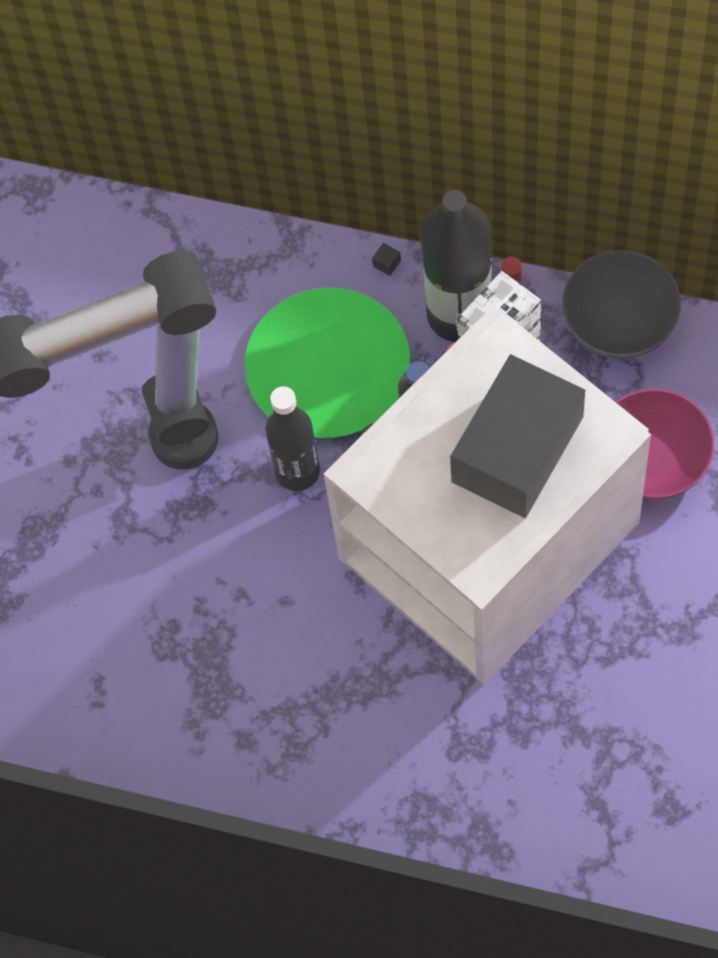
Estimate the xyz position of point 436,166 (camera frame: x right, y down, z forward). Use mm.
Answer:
(117, -476, 3786)

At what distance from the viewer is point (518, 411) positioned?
9.511 ft

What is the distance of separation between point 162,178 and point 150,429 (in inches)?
34.76

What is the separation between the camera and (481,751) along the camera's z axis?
3123 millimetres

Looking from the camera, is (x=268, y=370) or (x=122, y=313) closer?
(x=122, y=313)

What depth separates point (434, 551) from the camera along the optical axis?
2.923 m

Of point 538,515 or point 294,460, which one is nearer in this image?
point 538,515

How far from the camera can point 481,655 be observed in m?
3.050

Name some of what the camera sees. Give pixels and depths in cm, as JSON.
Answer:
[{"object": "box", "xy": [517, 436], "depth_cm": 288.7}, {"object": "plate", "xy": [329, 358], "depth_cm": 333.9}]

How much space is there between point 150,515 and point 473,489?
1.734 ft

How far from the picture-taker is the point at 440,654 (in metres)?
3.175

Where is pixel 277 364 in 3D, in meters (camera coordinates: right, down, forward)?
(-0.110, -0.154, 3.339)

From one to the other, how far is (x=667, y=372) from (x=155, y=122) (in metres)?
1.016

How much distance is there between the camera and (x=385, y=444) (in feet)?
9.775

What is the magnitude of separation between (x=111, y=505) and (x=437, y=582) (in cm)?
48.7

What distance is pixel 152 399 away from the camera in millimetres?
3193

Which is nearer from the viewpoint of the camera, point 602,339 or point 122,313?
point 122,313

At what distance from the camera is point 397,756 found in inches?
123.08
